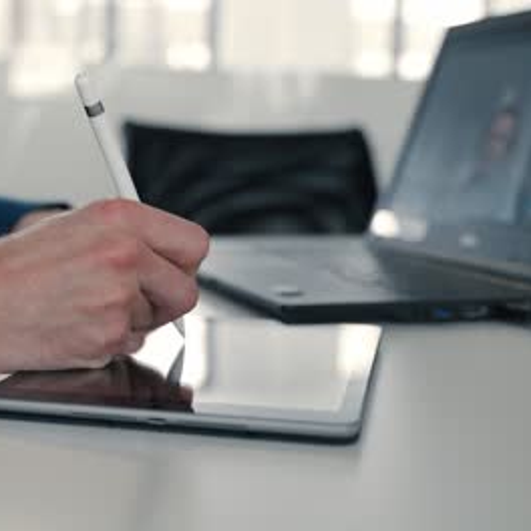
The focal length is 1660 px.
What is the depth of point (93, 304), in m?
0.896
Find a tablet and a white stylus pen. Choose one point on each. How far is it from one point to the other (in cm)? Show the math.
Tablet: at (214, 383), depth: about 87.3 cm
White stylus pen: at (109, 147), depth: about 100.2 cm
Offset in the image plane: about 14.6 cm
Depth offset = 100.2 - 87.3 = 12.9 cm
Straight-line distance = sqrt(offset in the image plane^2 + depth offset^2) = sqrt(14.6^2 + 12.9^2) = 19.5 cm
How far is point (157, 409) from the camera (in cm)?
82.2
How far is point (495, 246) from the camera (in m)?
1.337
